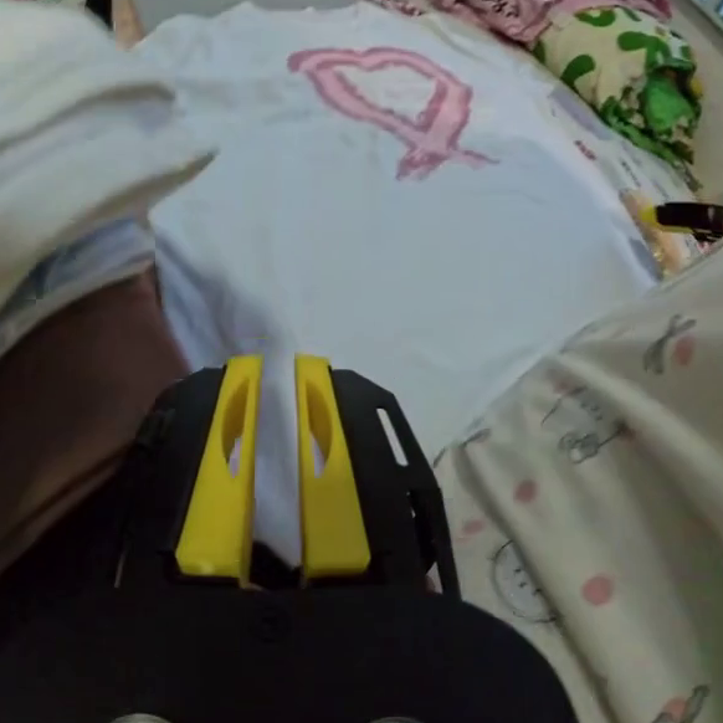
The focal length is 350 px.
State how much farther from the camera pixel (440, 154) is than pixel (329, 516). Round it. The camera's distance to pixel (440, 154) is greater than its distance to pixel (329, 516) by 14in.
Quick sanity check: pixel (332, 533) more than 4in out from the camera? no
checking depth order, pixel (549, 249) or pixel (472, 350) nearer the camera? Of pixel (549, 249) and pixel (472, 350), the lower depth value goes to pixel (472, 350).
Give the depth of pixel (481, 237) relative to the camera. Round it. Along the camera's viewing axis, pixel (481, 237) is 16in out.
